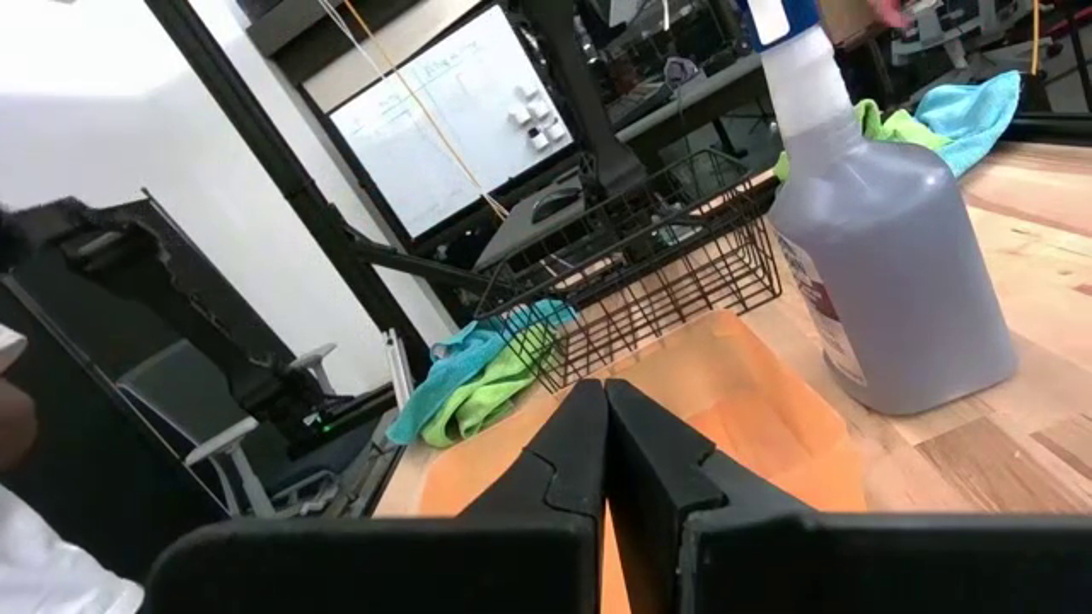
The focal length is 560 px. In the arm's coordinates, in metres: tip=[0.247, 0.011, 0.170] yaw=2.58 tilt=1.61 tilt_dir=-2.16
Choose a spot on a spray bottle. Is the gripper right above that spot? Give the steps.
Spray bottle: pixel (871, 220)
Spot straight below the gripper: below the picture
Gap right in the picture: about 0.127 m
Gap up in the picture: about 0.163 m
Picture right, in the arm's axes = (cos(yaw), sin(yaw)) = (cos(2.58), sin(2.58)) = (-0.846, 0.533)
Picture up, in the arm's axes = (-sin(yaw), cos(yaw)) = (-0.533, -0.846)
Move = gap right * picture right + gap up * picture up = 0.127 * (-0.846, 0.533) + 0.163 * (-0.533, -0.846) = (-0.194, -0.070) m
New position = tip + move = (0.247, 0.011) + (-0.194, -0.070) = (0.053, -0.059) m
Distance to move = sqrt((-0.194)^2 + (-0.070)^2) = 0.206 m
Lined up (within 0.02 m)? 0.206 >= 0.02, so no
